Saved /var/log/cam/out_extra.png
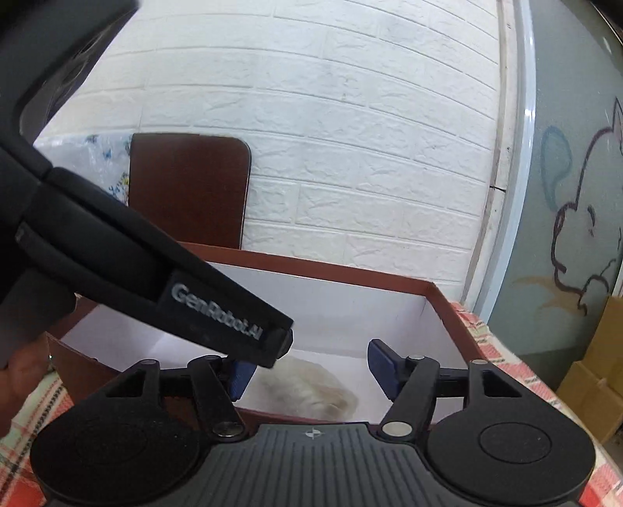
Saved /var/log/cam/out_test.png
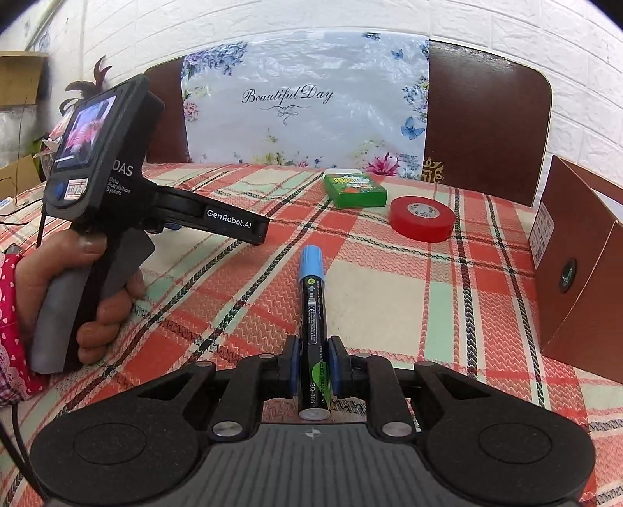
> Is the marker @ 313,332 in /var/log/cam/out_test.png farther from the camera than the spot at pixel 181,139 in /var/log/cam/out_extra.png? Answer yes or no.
No
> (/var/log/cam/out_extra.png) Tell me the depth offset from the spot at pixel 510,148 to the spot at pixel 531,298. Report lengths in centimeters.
15.3
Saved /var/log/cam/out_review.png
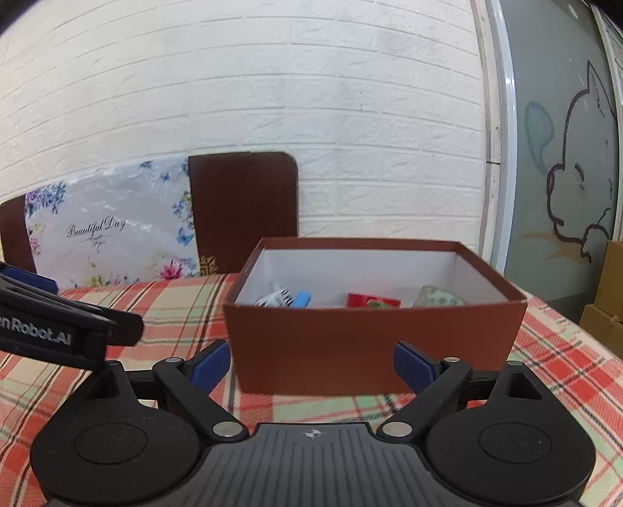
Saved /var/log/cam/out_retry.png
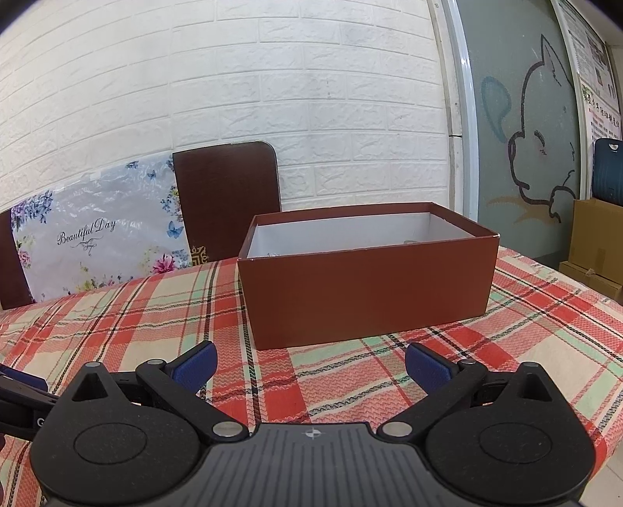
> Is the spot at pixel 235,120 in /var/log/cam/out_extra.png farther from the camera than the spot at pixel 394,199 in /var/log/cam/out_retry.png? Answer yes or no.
No
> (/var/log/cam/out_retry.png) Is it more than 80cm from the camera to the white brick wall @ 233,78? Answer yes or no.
No
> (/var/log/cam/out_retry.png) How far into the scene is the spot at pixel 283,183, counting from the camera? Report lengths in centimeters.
56.5
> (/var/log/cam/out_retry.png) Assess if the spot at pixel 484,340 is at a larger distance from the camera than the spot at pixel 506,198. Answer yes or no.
No
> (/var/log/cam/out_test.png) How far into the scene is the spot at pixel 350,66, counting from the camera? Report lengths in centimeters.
35.0
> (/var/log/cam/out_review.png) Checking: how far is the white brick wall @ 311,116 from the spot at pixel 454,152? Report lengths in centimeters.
33.4
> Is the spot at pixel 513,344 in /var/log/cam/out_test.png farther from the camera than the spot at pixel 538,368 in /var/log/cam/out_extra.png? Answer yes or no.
No
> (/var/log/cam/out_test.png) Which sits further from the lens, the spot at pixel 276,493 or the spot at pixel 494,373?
spot at pixel 494,373
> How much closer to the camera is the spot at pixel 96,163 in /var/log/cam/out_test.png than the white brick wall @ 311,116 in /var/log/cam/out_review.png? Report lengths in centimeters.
39.3
